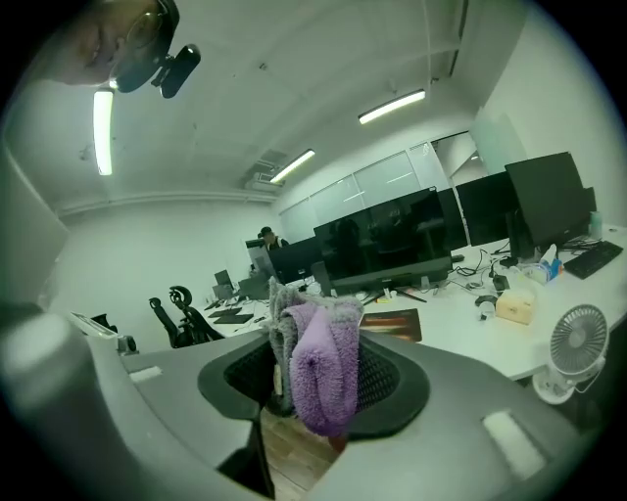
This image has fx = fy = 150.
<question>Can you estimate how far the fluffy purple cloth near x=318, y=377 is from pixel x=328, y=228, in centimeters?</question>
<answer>about 74.0 cm</answer>
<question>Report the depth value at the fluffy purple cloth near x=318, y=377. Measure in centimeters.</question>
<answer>about 6.4 cm</answer>
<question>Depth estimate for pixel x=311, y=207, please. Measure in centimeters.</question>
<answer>about 373.2 cm</answer>
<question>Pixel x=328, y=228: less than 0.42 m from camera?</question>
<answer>no</answer>
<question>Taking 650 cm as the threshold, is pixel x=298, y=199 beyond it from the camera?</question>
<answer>no</answer>
